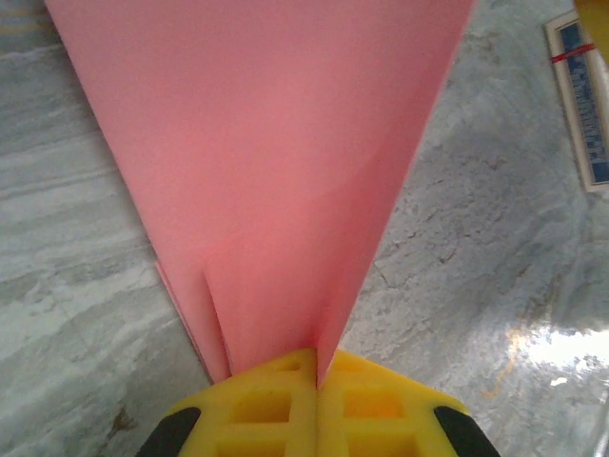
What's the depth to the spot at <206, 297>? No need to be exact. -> About 8 cm from the camera.
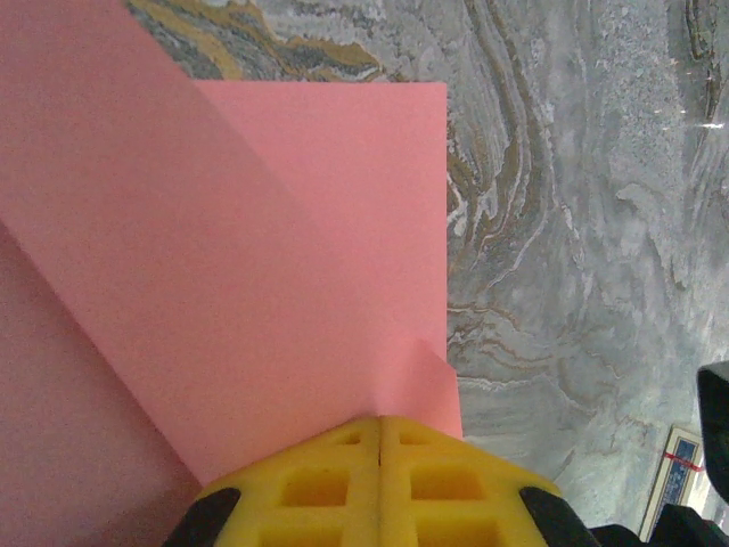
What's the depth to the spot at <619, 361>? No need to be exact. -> About 19 cm from the camera.
